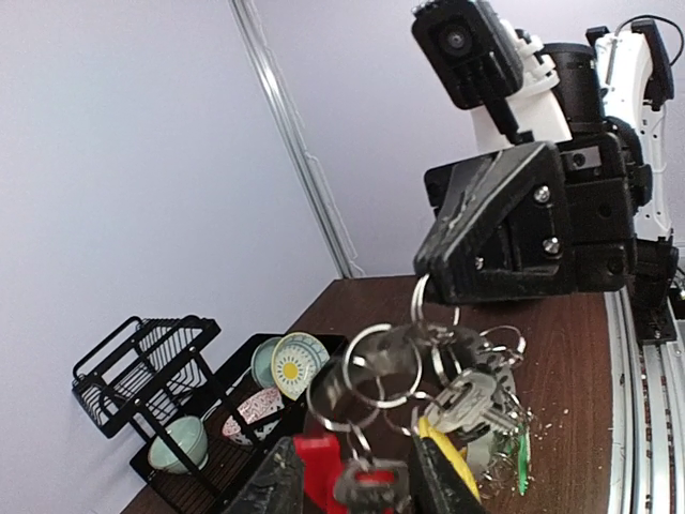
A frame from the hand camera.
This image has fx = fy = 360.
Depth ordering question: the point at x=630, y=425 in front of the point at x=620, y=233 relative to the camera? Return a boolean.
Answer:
false
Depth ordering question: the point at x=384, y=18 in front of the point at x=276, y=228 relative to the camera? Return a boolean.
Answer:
true
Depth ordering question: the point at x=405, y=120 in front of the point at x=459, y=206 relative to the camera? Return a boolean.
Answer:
false
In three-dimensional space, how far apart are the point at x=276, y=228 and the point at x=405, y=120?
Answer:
My estimate is 40.6 cm.
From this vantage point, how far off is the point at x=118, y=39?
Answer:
Roughly 53.0 cm.
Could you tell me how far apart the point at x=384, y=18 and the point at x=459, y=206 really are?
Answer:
approx 74.0 cm
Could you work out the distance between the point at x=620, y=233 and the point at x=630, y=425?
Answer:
I'd say 38.2 cm.
